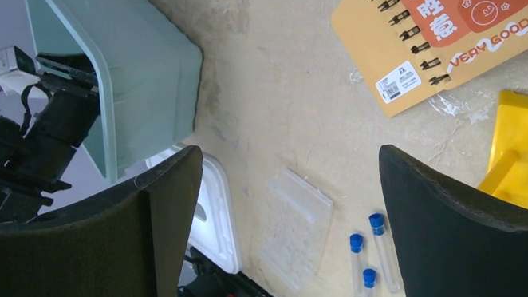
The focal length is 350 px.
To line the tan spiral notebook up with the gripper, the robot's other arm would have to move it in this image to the left.
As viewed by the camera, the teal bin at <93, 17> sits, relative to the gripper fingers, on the left.
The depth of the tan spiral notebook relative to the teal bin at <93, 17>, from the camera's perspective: closer.
